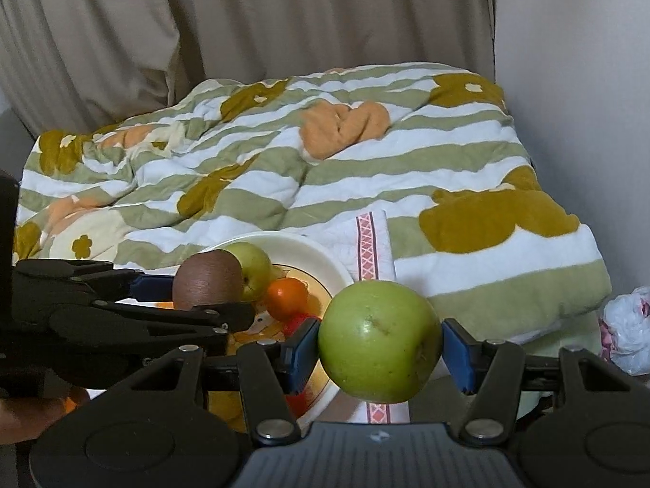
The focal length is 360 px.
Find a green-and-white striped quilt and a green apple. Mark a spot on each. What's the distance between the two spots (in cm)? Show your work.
Green-and-white striped quilt: pixel (151, 189), depth ≈ 77.7 cm
Green apple: pixel (379, 338), depth ≈ 11.4 cm
Difference across the image ≈ 60.2 cm
Depth difference = 77.7 − 11.4 = 66.3 cm
Total distance = √(difference across the image² + depth difference²) = √(60.2² + 66.3²) = 89.6 cm
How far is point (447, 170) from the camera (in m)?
0.686
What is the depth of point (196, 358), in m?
0.081
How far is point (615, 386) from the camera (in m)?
0.067
